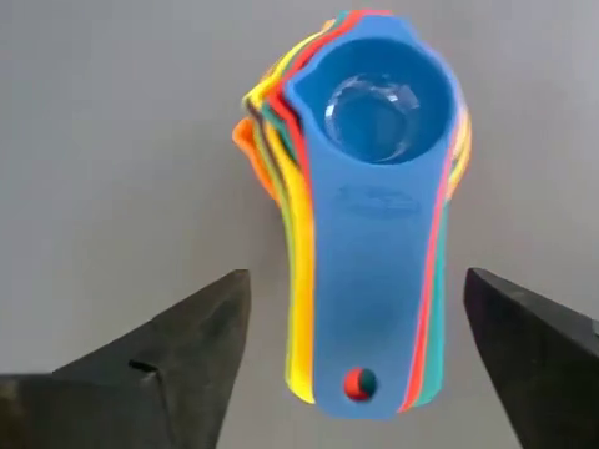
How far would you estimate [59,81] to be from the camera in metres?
0.253

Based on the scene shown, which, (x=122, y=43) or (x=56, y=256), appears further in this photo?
(x=122, y=43)

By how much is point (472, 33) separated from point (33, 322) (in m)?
0.298

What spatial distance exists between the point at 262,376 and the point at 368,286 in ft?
0.346

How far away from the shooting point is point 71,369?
63mm

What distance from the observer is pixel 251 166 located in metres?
0.230

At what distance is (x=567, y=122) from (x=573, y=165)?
27 mm

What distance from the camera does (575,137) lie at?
0.733 ft

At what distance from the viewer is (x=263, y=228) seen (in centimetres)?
21.9

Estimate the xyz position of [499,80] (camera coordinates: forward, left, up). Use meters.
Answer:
(0.237, -0.121, 0.087)

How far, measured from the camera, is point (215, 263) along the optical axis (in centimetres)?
21.5

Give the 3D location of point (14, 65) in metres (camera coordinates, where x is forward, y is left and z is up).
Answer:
(0.259, 0.173, 0.097)

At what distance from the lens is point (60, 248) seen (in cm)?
22.3

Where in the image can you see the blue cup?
[368, 96]

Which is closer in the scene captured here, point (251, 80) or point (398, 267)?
point (398, 267)

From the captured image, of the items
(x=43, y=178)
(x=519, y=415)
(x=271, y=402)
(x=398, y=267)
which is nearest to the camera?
(x=519, y=415)

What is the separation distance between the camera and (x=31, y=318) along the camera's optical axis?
0.699 ft

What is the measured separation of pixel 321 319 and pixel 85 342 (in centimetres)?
14.6
